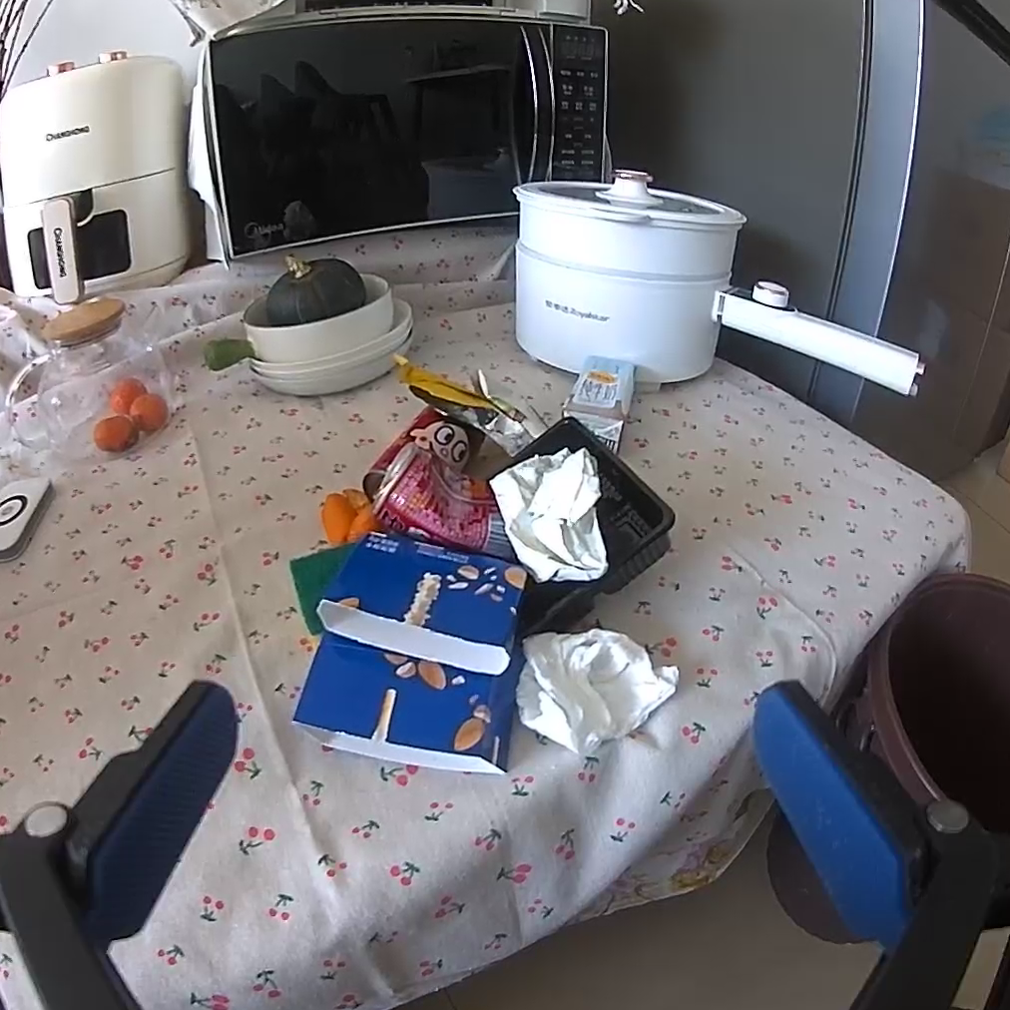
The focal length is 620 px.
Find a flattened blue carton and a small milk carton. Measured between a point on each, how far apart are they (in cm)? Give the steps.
Flattened blue carton: at (415, 653), depth ≈ 28.8 cm
Small milk carton: at (602, 393), depth ≈ 48.7 cm
Gap across the image ≈ 20.7 cm
Depth gap = 48.7 − 28.8 = 19.9 cm
Distance = √(gap across the image² + depth gap²) = √(20.7² + 19.9²) = 28.7 cm
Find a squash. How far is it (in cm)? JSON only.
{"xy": [316, 292], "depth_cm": 53.1}
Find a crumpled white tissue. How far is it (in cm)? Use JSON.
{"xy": [592, 688], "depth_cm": 28.9}
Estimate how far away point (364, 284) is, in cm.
57.8
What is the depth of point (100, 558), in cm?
38.0
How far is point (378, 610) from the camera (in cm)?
28.2
